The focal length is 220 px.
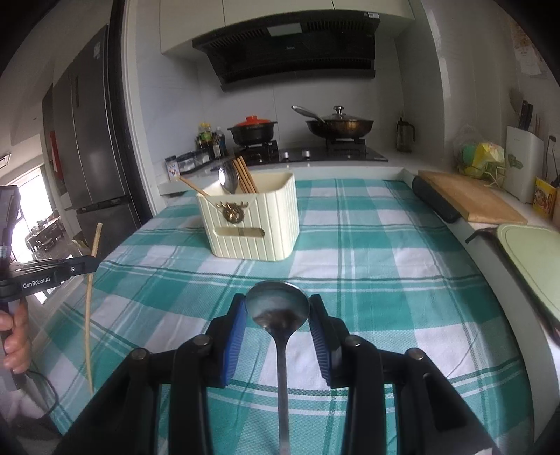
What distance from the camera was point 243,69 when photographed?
889 millimetres

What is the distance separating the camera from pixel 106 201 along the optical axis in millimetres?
933

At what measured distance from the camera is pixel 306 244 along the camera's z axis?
1.337 ft

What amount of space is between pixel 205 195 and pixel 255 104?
1063 millimetres

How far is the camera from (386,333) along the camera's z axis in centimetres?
21.8

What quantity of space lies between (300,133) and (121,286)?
119.0cm

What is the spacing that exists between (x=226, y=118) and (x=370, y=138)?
0.903 meters

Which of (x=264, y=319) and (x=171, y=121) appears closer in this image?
(x=264, y=319)

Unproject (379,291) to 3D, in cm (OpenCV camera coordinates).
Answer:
(14.7, 7.0, 27.8)

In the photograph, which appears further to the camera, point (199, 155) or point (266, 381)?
point (199, 155)

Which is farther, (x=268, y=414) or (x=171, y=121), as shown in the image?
(x=171, y=121)

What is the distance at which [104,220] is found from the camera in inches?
40.11

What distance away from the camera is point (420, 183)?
19.29 inches

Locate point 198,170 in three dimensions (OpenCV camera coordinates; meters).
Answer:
(-0.391, -0.359, 0.989)

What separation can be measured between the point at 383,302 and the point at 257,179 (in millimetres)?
329

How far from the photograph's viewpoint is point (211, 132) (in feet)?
3.781

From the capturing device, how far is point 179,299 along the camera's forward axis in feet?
1.034

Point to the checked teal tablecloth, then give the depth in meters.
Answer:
[368,252], 0.356 meters
